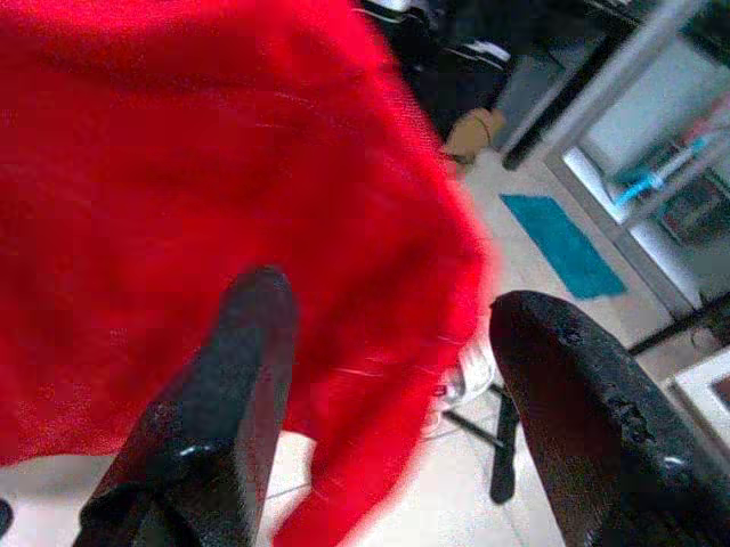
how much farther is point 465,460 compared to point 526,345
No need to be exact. 0.87 metres.
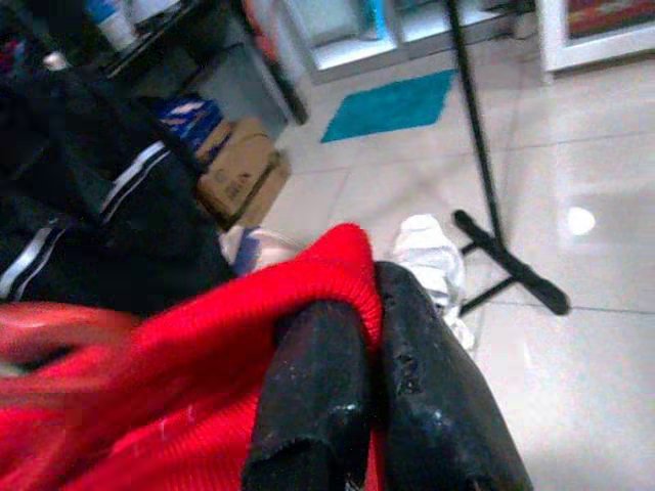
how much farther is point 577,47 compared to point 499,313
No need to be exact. 0.29 metres.
